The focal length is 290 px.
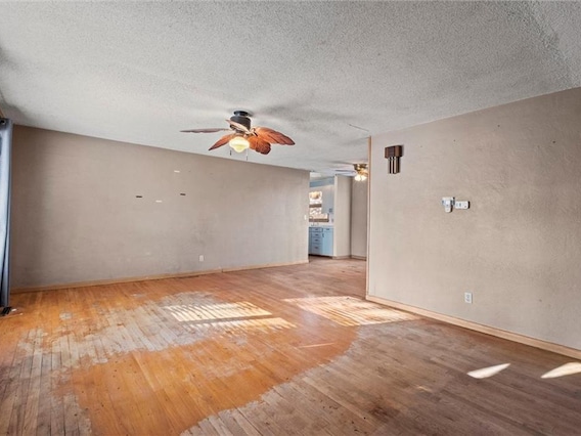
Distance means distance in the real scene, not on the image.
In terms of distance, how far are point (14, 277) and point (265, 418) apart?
4.75 metres

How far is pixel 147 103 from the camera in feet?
11.1

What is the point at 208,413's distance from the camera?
1802 millimetres

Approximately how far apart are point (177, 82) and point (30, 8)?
1070 millimetres

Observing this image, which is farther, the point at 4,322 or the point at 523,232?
the point at 4,322

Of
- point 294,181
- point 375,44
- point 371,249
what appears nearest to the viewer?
point 375,44

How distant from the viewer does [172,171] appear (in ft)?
19.0

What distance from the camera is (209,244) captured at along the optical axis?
6.27 metres

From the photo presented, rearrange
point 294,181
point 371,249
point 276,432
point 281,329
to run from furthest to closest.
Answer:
point 294,181
point 371,249
point 281,329
point 276,432

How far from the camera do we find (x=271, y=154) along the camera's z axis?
234 inches

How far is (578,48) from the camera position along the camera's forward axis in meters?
1.98

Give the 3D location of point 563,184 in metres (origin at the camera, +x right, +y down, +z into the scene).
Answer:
(2.51, -0.31, 2.58)

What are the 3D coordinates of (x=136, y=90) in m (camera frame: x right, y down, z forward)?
(-1.53, -1.27, 3.02)

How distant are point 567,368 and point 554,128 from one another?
2.11 m

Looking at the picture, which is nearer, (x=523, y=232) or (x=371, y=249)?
(x=523, y=232)

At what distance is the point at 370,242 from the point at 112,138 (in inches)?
180

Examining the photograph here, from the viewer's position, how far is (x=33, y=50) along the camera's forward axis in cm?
236

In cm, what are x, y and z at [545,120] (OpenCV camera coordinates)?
(245, -94, 270)

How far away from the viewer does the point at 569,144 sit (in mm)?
2547

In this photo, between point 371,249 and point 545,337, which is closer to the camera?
point 545,337

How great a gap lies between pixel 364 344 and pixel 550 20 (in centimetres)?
278

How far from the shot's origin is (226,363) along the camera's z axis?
244 centimetres

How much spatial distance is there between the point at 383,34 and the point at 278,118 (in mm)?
1927
